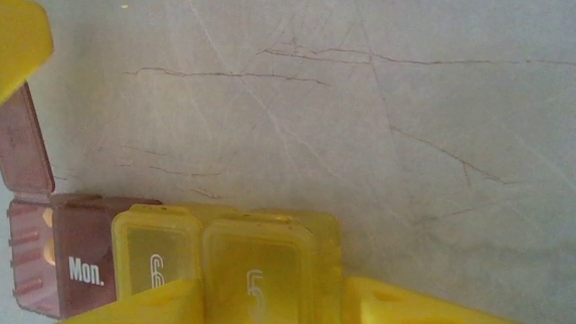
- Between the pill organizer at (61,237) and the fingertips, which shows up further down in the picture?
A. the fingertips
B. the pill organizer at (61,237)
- A.
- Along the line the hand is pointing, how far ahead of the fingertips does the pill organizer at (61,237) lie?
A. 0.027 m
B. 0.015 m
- A.
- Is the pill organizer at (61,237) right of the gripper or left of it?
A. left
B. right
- A.
